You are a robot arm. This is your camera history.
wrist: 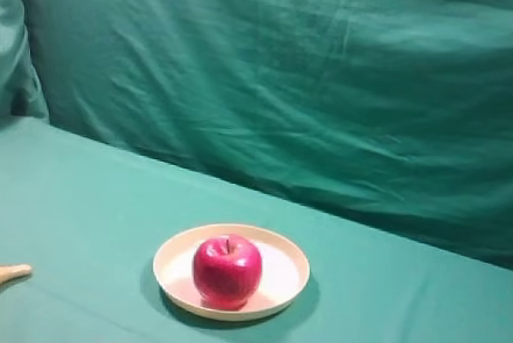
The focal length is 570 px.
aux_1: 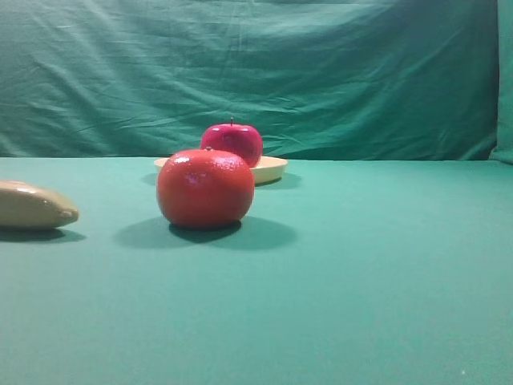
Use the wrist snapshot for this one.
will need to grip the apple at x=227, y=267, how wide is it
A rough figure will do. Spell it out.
Seven centimetres

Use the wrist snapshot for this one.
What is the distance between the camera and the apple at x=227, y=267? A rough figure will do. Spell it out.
Sixty centimetres

